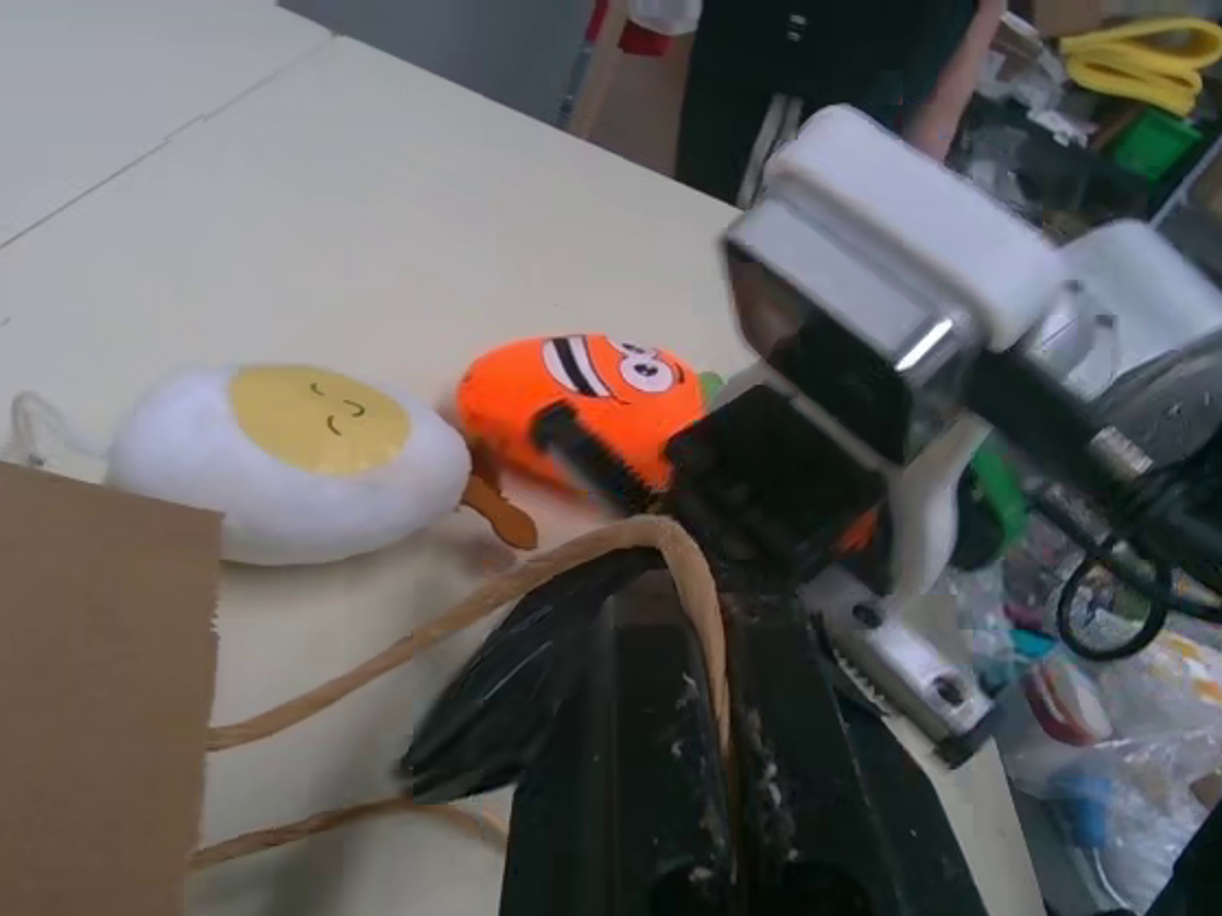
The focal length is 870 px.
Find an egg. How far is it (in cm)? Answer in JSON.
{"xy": [320, 464], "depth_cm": 24.6}
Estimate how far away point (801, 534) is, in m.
0.182
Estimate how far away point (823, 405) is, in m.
0.162
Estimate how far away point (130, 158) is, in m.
0.410
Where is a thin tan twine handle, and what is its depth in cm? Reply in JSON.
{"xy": [659, 534], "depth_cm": 9.4}
